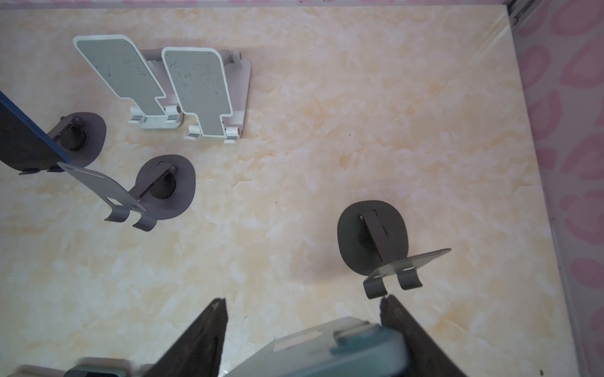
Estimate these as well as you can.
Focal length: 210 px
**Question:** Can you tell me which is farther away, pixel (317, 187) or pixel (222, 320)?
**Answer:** Farther: pixel (317, 187)

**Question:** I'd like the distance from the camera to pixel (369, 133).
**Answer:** I'd estimate 28.4 cm.

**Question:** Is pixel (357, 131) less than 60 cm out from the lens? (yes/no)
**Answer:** yes

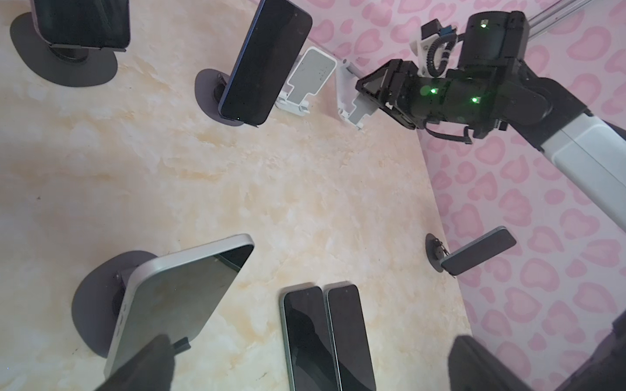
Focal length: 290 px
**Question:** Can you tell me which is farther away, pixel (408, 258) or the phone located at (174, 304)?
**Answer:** Farther: pixel (408, 258)

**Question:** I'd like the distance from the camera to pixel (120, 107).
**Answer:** I'd estimate 31.9 cm.

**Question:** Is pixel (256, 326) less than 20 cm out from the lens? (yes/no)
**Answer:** no

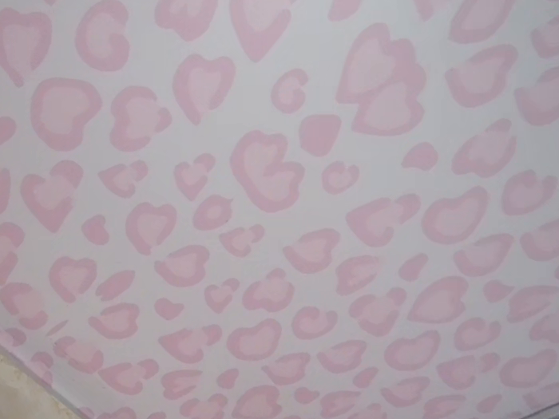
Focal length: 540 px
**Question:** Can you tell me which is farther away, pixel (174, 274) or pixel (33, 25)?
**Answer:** Farther: pixel (174, 274)

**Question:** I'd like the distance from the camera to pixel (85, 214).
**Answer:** I'd estimate 57.6 cm.

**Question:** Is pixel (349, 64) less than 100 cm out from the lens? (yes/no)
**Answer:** yes

